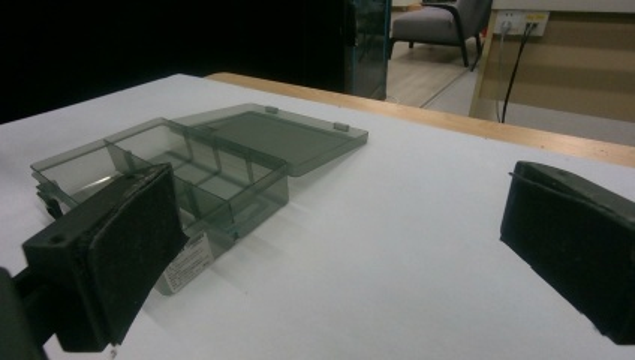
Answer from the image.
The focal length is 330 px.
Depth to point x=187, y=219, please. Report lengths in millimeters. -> 276 millimeters
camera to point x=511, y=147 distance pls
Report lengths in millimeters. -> 348 millimeters
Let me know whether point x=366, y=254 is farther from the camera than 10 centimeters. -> yep
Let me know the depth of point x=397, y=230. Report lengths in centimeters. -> 25.4 centimeters
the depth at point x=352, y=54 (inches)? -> 61.3 inches
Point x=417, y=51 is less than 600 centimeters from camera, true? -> yep
